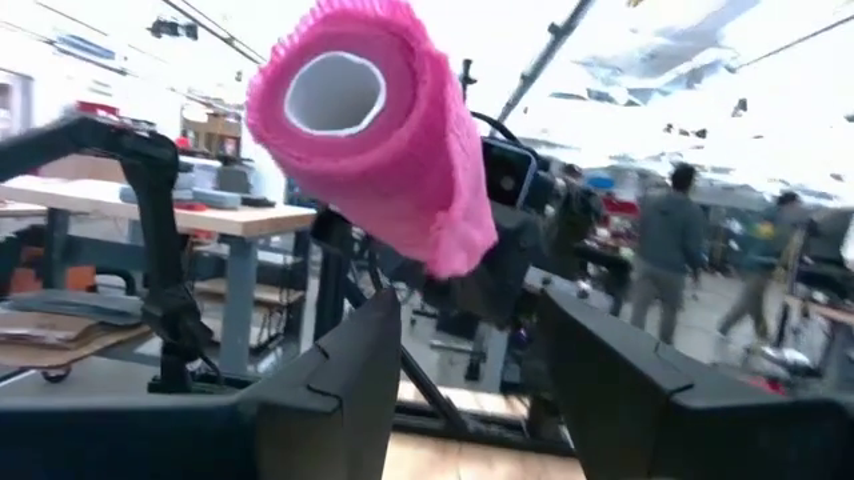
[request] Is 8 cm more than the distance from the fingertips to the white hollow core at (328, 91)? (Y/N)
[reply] Y
